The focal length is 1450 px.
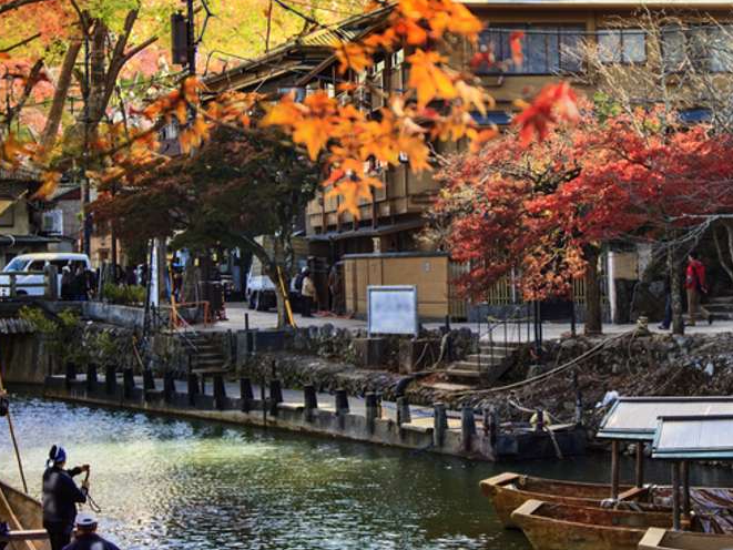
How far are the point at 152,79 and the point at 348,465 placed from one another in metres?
9.23

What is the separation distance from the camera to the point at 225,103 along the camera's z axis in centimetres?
876

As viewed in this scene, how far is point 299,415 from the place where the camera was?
34.7 metres

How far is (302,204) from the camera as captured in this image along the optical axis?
4707cm

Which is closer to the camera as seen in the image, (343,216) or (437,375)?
(437,375)

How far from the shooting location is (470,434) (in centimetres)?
2907

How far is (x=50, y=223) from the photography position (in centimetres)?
7498

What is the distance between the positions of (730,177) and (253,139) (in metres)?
21.7

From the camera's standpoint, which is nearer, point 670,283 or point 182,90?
point 182,90

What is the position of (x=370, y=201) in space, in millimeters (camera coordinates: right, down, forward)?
(162, -2638, 51719)

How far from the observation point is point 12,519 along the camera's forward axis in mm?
20337

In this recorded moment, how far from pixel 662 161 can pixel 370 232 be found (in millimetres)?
22117

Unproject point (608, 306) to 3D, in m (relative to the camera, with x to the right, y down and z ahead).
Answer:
(6.94, 0.92, 41.24)

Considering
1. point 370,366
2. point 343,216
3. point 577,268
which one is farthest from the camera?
point 343,216

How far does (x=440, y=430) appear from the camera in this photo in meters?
29.9

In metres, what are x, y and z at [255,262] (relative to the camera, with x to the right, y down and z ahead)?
(-5.23, -0.62, 69.08)

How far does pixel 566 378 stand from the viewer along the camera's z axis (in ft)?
108

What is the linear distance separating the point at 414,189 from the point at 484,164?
11.2m

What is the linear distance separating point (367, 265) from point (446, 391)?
12.3m

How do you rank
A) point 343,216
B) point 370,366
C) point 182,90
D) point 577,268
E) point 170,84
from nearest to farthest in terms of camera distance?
point 182,90, point 170,84, point 577,268, point 370,366, point 343,216

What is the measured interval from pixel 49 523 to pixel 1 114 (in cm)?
525

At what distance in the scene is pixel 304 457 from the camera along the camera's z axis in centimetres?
3101

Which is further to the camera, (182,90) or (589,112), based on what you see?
(589,112)
